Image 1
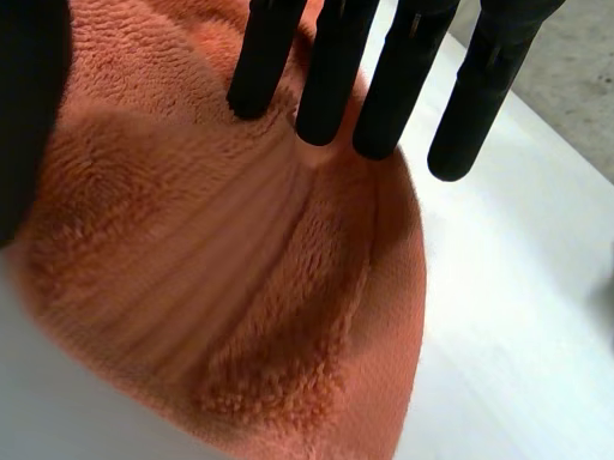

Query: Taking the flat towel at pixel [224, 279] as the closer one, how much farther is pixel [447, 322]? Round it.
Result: 5 cm more distance.
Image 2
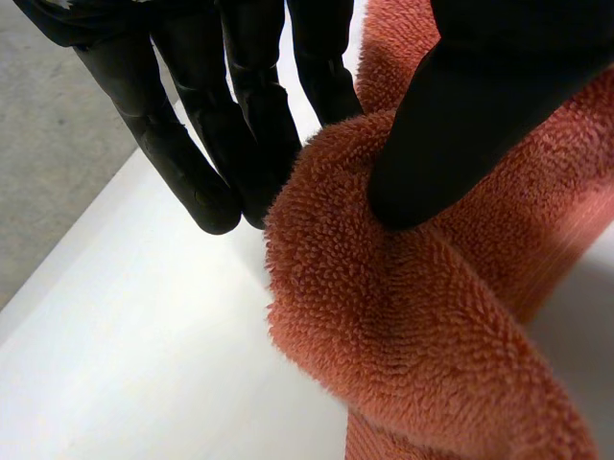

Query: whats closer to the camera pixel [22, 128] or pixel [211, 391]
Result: Closer: pixel [211, 391]
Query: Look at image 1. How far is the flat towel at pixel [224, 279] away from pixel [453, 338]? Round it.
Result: The distance is about 9 cm.
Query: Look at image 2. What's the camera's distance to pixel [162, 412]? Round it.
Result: 19 cm, roughly.
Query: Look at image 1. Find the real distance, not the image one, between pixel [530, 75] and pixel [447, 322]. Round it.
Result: I'd say 56 cm.
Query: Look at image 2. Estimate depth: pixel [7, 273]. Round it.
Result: Around 56 cm.
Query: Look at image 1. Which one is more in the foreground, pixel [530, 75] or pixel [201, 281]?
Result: The closer one is pixel [201, 281].
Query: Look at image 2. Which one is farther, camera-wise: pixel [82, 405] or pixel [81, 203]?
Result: Pixel [81, 203] lies farther out.
